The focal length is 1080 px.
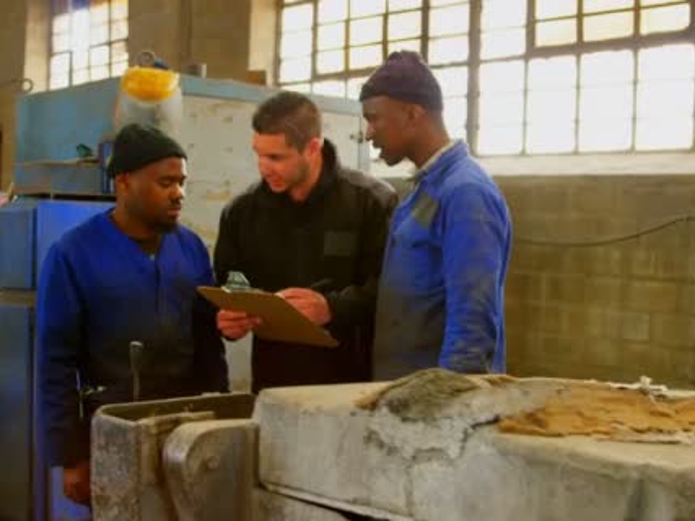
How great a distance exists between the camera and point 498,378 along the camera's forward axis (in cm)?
149

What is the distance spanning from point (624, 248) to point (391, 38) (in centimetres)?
238

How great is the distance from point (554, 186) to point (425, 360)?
3.13 m

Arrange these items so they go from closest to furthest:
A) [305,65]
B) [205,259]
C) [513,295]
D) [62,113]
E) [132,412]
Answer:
[132,412]
[205,259]
[62,113]
[513,295]
[305,65]

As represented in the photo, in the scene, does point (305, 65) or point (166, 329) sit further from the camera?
point (305, 65)

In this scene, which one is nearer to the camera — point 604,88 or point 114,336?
point 114,336

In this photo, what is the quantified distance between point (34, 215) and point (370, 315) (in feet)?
5.16

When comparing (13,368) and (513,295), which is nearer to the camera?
(13,368)

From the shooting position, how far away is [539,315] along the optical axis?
550 cm

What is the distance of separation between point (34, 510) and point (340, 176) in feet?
5.81

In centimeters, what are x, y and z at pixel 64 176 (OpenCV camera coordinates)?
(-111, -33, 428)

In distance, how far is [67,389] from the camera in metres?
2.68

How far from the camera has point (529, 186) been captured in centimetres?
553

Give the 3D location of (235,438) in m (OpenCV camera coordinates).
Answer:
(-0.16, 0.25, 1.51)

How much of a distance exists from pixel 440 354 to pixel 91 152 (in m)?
2.45

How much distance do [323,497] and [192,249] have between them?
61.6 inches

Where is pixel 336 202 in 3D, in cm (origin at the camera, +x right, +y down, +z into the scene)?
(-3, -16, 304)

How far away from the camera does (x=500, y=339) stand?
2.40m

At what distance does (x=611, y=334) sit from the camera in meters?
5.20

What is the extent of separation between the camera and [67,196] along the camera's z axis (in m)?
4.07

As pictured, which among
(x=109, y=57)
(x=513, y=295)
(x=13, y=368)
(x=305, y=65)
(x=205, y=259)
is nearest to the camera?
(x=205, y=259)

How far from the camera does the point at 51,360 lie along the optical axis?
8.79 ft

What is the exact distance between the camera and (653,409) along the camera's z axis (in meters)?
1.42
